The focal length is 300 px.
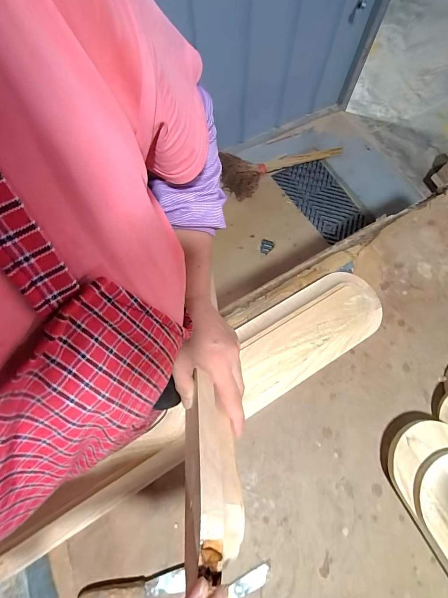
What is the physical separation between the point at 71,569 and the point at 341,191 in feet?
5.004

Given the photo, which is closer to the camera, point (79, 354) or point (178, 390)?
point (79, 354)

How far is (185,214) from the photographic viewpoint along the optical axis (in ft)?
1.007

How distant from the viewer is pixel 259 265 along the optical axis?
132.9 centimetres

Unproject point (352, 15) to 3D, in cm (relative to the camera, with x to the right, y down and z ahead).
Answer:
(50.8, -112.2, 108.8)

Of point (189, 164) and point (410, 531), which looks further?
point (410, 531)

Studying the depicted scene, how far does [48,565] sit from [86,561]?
48 millimetres

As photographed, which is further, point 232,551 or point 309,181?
point 309,181

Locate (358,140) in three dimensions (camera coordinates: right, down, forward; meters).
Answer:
(0.701, -0.835, 1.493)

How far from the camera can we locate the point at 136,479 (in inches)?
17.89

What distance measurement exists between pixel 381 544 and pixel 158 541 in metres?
0.302

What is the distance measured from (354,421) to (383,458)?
61mm

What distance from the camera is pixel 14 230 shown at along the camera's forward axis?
0.127 m

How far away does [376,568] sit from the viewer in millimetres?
431

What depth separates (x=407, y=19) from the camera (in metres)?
1.800

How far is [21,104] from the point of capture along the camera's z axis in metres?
0.118

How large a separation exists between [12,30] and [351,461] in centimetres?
56.3

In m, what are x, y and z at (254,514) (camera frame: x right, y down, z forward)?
(0.044, 0.294, 0.449)

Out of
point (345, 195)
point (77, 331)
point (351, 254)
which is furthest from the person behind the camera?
point (345, 195)

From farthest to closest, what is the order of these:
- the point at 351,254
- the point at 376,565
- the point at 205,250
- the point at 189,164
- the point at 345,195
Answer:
the point at 345,195
the point at 351,254
the point at 376,565
the point at 205,250
the point at 189,164

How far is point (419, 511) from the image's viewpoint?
40.7 cm

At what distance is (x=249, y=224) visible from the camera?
136.9cm
